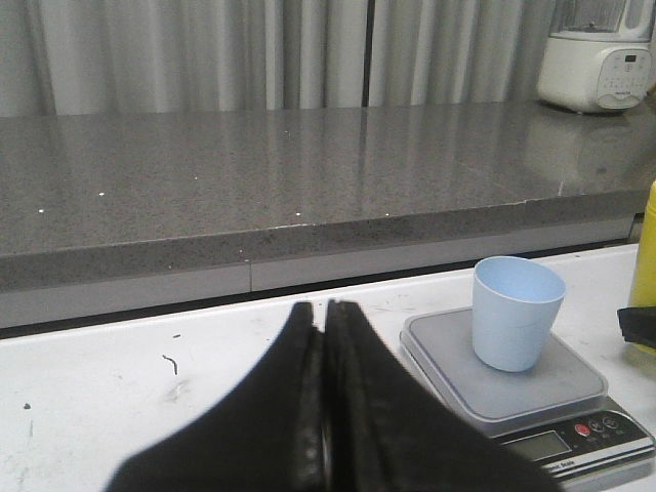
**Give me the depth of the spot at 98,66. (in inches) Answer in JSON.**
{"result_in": 41.2}

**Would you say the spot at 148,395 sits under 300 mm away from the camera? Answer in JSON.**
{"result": false}

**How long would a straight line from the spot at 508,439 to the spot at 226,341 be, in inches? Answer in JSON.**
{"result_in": 11.5}

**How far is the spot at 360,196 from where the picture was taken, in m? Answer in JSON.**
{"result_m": 0.677}

